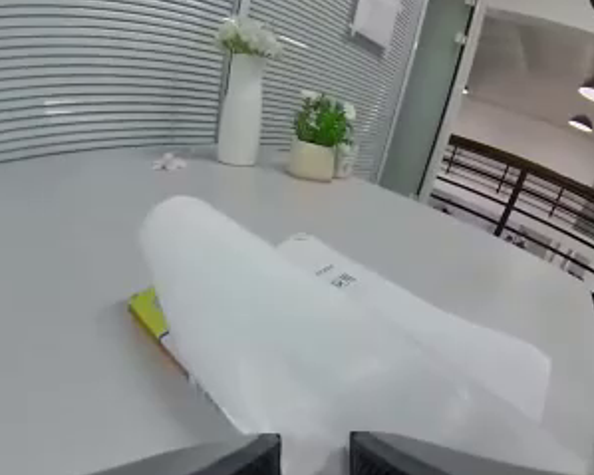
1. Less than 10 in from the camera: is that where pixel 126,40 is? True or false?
False.
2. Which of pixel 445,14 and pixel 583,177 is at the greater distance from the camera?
Pixel 583,177.
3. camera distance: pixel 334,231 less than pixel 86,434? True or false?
False.
